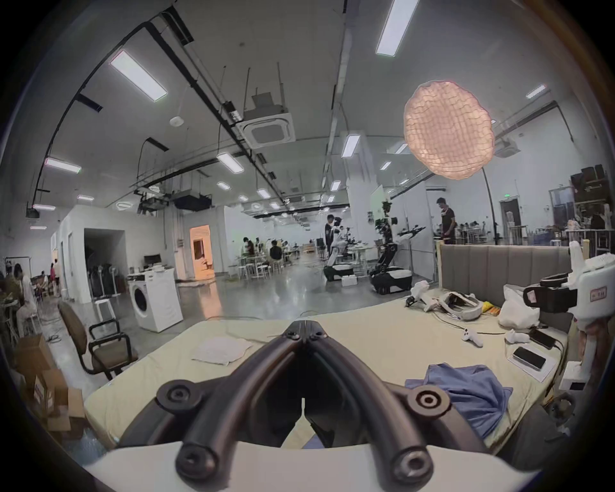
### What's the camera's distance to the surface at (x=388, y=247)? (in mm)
2859 millimeters

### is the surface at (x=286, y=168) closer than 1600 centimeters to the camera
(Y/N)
Y

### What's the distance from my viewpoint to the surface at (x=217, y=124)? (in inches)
175.0 inches

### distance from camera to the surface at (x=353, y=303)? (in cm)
261.9 centimeters

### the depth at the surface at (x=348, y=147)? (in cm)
438.4 centimeters

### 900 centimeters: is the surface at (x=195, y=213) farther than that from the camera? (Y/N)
N

